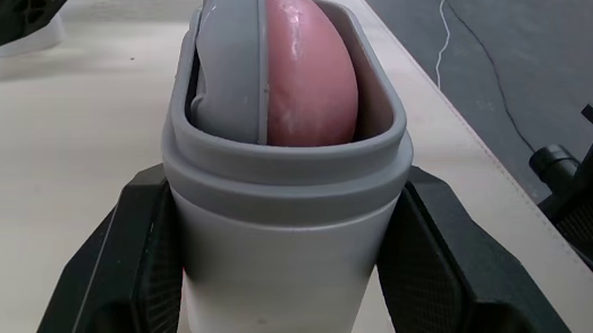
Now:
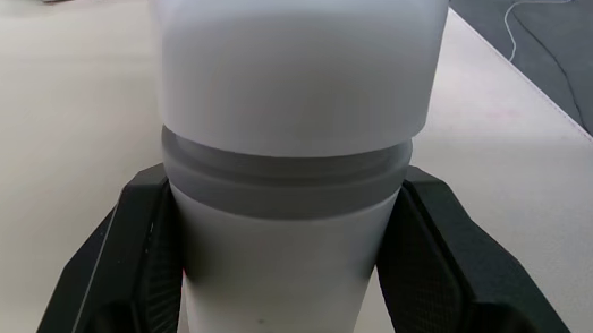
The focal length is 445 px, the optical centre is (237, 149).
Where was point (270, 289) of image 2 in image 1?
moved
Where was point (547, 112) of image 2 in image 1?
[448, 119]
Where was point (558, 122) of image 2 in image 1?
[457, 130]
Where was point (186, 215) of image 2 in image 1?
on the gripper
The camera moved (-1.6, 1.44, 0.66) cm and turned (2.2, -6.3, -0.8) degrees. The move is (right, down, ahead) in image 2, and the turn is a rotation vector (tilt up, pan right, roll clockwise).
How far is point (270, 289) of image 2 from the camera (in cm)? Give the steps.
Match in image 1: it moved, so can't triangulate
Depth ≈ 7.7 cm
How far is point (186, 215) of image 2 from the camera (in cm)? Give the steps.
Match in image 1: it moves with the camera, so can't triangulate
Depth ≈ 7.4 cm
